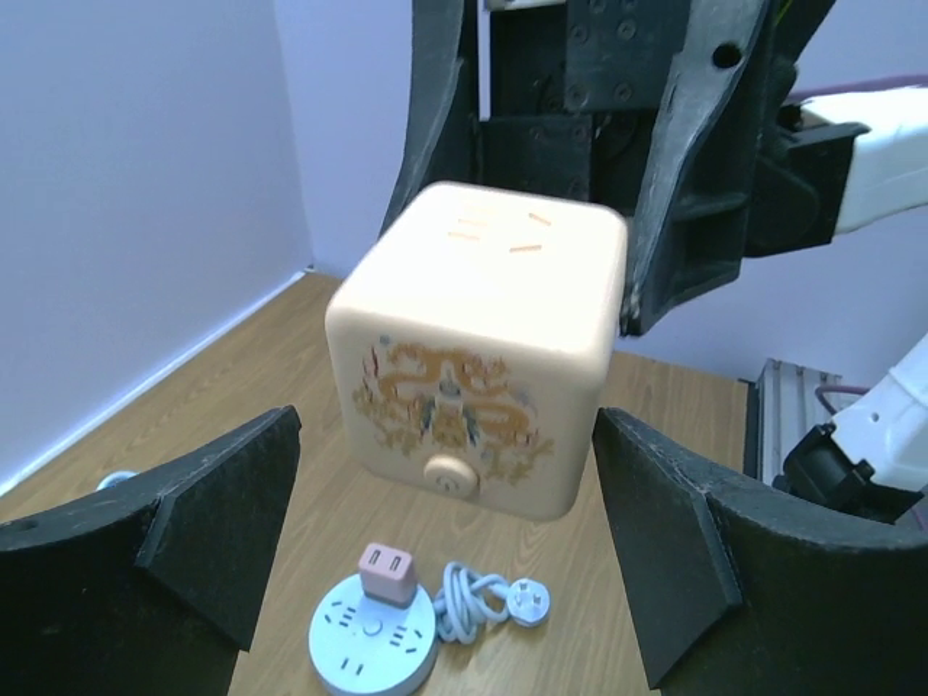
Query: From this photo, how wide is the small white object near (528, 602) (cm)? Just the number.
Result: 3.6
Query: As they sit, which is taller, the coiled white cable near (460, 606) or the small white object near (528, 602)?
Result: coiled white cable
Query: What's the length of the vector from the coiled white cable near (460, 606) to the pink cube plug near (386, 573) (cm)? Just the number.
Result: 6.7
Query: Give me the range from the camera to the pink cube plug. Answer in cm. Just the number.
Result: 43.7
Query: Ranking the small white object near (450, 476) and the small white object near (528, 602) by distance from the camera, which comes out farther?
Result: small white object near (528, 602)
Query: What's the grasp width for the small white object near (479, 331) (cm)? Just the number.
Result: 5.5
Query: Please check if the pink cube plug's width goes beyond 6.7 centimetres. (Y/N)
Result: N
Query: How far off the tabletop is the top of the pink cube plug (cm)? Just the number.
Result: 7.7
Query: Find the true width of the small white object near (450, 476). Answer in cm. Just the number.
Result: 1.2
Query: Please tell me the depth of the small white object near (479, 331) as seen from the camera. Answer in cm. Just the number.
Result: 10.5
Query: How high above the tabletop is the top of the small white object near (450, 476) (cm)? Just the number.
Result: 38.0
